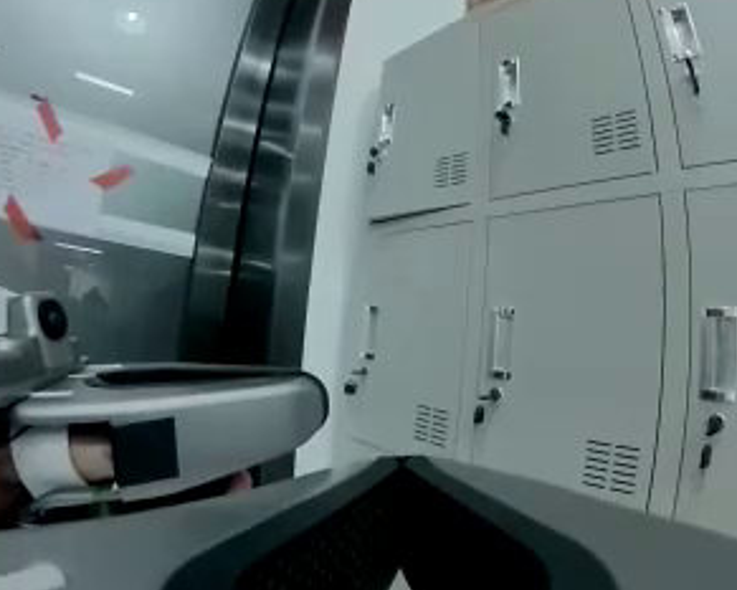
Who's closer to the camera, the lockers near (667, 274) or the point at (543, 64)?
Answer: the lockers near (667, 274)
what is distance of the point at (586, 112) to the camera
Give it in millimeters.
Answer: 480 mm
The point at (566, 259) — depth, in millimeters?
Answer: 488 mm
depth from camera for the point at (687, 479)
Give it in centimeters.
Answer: 33.1 cm
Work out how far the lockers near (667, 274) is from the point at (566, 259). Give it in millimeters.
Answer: 139 mm
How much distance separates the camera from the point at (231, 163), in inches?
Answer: 34.3 in
